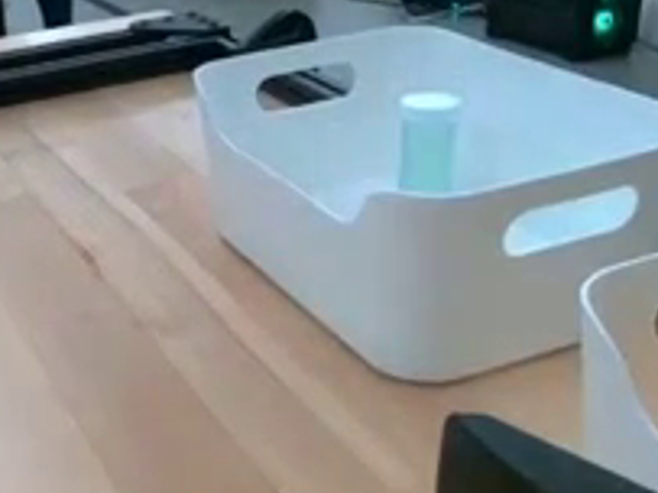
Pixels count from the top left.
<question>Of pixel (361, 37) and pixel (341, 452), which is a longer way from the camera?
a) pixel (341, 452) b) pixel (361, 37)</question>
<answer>b) pixel (361, 37)</answer>
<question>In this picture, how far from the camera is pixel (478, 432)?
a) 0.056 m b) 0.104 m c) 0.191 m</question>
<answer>b) 0.104 m</answer>
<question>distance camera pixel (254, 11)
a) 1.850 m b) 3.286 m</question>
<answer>b) 3.286 m</answer>
